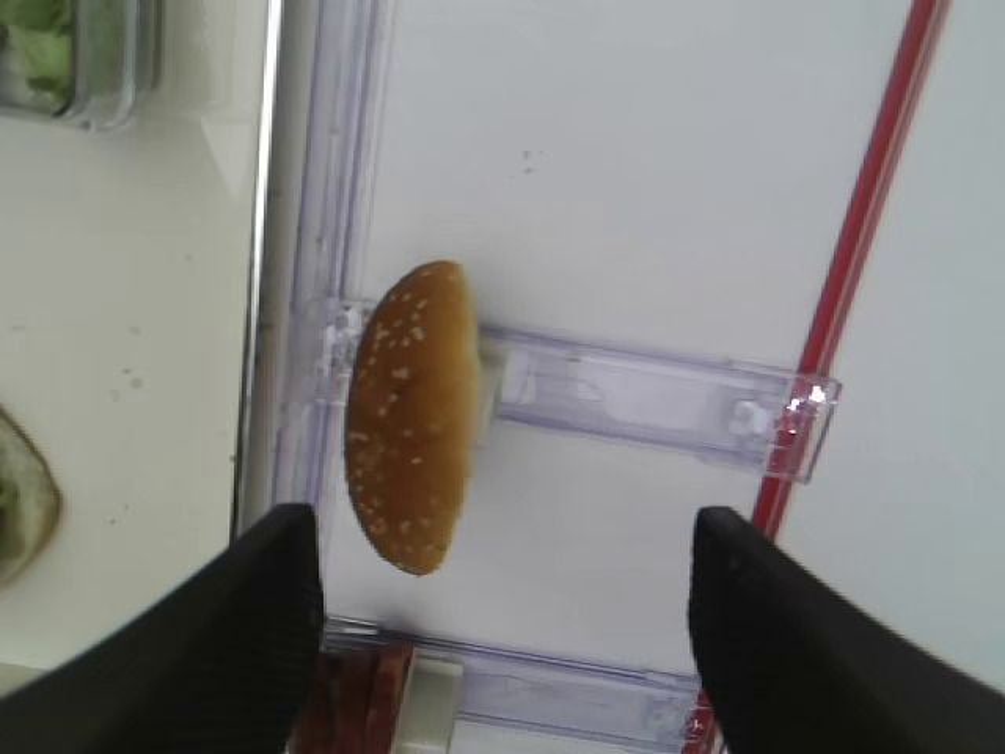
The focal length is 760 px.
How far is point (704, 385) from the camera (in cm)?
26.4
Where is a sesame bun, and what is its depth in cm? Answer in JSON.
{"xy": [413, 393], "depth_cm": 18.7}
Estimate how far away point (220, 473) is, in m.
0.279
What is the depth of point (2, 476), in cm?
26.5
